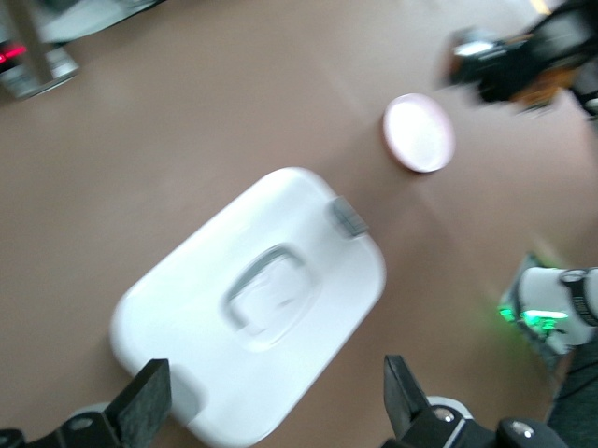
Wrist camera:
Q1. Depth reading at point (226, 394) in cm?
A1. 41.9cm.

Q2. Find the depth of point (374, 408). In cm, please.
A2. 66.6cm.

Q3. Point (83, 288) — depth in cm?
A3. 51.2cm.

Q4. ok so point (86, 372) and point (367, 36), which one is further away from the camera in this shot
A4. Point (367, 36).

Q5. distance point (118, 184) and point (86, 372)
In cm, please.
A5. 27.5cm.

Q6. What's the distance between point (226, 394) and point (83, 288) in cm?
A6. 26.5cm.

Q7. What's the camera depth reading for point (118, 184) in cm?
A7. 55.8cm.

